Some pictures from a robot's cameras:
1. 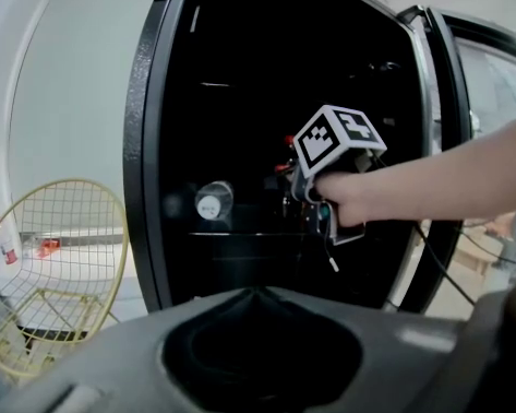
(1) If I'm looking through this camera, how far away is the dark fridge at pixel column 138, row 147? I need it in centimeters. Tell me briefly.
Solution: About 11.1 centimeters from the camera.
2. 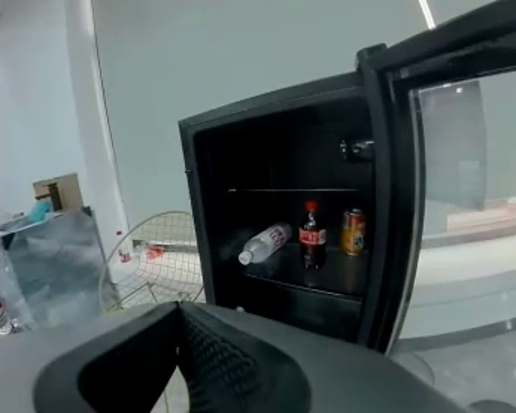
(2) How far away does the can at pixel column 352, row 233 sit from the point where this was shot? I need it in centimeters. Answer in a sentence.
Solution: The can at pixel column 352, row 233 sits about 58.4 centimeters away.
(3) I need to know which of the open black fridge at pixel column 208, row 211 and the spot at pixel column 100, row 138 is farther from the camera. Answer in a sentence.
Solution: The spot at pixel column 100, row 138 is the farther one.
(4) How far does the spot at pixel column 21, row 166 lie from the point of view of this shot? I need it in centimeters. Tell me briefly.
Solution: 108.6 centimeters from the camera.
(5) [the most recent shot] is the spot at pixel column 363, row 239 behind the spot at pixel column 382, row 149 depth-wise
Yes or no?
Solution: Yes.
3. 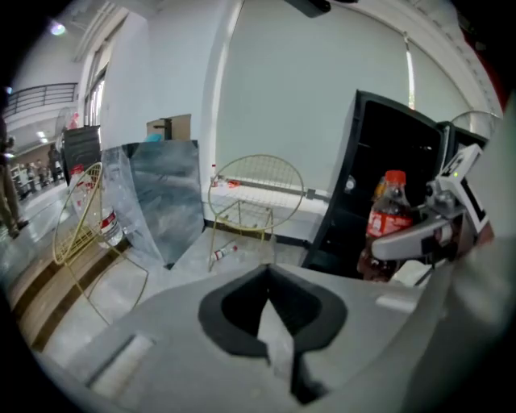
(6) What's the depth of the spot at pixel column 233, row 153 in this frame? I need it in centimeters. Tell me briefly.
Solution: Depth: 100.1 centimeters.
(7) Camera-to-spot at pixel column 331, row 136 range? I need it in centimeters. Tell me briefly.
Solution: 79.9 centimeters.
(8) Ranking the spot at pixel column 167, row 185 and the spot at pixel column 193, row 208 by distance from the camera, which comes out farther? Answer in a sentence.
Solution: The spot at pixel column 193, row 208 is deeper.
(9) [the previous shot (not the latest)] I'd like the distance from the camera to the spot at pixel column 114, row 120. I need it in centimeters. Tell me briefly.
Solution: Around 108.9 centimeters.
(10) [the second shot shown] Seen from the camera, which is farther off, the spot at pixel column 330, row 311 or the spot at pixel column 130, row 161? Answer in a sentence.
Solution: The more distant is the spot at pixel column 130, row 161.
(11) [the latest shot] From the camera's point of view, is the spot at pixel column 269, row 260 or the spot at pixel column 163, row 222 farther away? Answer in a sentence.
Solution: The spot at pixel column 269, row 260, it's more distant.
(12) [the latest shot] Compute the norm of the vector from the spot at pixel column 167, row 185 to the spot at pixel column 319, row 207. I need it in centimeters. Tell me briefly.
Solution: 108.6 centimeters
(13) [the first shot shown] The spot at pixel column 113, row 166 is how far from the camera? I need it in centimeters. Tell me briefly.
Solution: Roughly 53.5 centimeters.
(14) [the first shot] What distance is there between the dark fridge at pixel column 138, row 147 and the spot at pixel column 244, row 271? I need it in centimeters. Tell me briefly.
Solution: approx 40.8 centimeters
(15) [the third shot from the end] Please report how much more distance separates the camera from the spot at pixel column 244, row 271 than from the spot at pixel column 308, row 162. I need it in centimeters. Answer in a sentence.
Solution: It's 24.9 centimeters farther away.
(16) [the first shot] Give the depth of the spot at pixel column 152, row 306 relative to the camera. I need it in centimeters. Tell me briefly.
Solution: About 14.2 centimeters from the camera.
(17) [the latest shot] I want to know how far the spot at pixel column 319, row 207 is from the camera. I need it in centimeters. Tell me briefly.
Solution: Depth: 96.2 centimeters.
